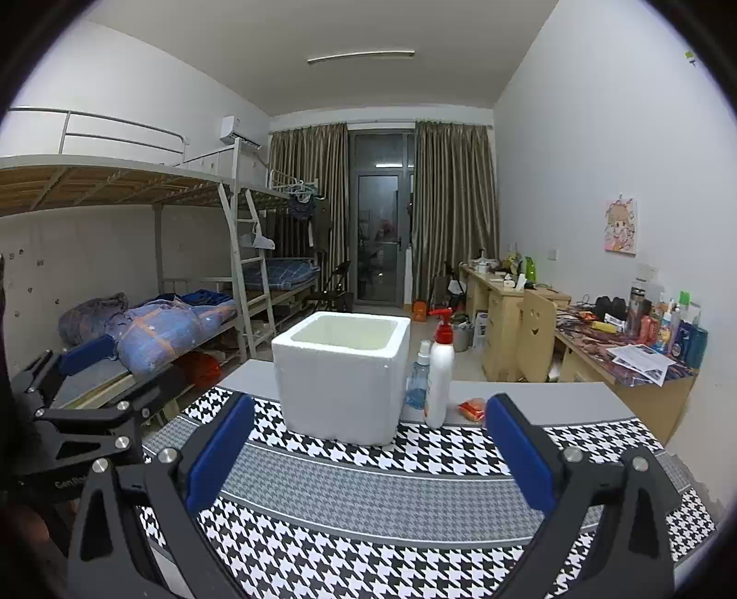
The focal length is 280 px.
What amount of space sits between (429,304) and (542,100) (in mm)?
2885

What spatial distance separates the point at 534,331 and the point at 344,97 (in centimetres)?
387.8

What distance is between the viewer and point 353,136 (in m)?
3.60

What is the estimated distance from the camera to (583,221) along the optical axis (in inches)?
56.50

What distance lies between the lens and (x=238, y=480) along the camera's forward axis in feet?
1.01

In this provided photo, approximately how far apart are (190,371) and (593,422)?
2.10 meters

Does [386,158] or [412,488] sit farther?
[386,158]

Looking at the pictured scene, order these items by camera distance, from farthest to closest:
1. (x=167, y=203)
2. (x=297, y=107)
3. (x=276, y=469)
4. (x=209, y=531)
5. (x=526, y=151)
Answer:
(x=297, y=107) → (x=526, y=151) → (x=167, y=203) → (x=276, y=469) → (x=209, y=531)

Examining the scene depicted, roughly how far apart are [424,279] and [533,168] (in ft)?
6.85

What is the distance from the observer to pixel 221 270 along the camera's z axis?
307.9cm

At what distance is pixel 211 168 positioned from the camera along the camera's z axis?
8.470 ft

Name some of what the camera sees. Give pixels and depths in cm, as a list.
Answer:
- houndstooth cloth (391,502): 29.5 cm
- white pump bottle (440,376): 41.7 cm

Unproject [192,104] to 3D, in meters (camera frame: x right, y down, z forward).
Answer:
(-1.930, -2.296, 1.986)

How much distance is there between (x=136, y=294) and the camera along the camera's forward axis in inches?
73.10

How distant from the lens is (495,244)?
3526mm

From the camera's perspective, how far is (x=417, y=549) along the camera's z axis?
0.23 metres

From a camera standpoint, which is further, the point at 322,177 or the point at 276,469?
the point at 322,177

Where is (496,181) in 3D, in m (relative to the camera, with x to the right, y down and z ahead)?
(1.798, -1.864, 3.372)
